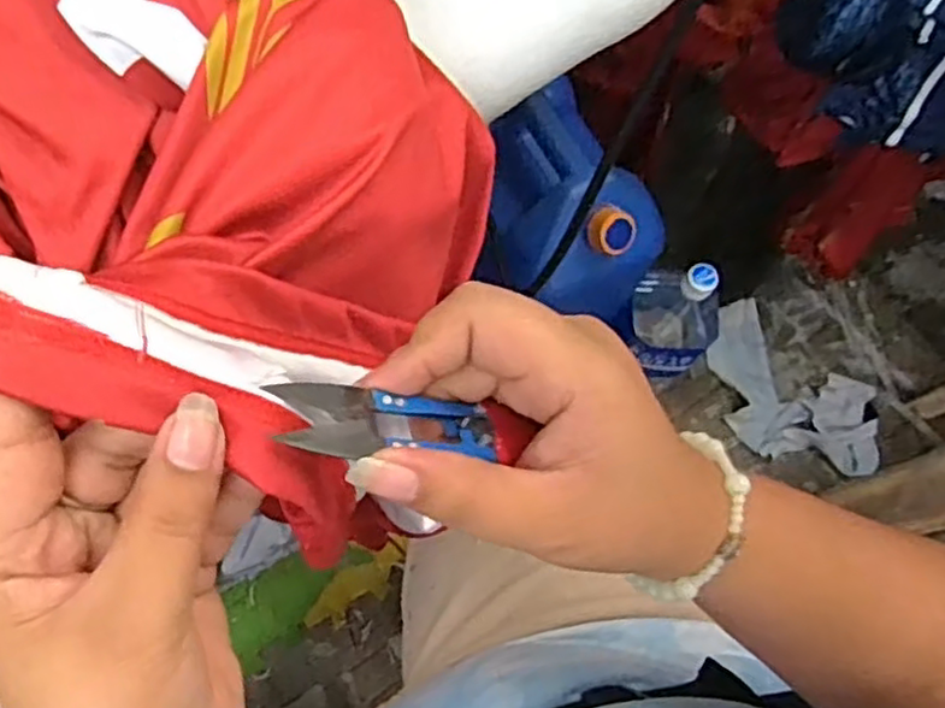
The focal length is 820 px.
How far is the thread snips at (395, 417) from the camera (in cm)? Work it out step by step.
Edge pixels: (275, 436), (497, 452)
Physical size: about 6.5 cm
Size in the image = sqrt((497 - 275)^2 + (452 - 436)^2) = 223 px
Depth = focal length * physical size / size in the image = 820 * 6.5 / 223 = 23.9 cm
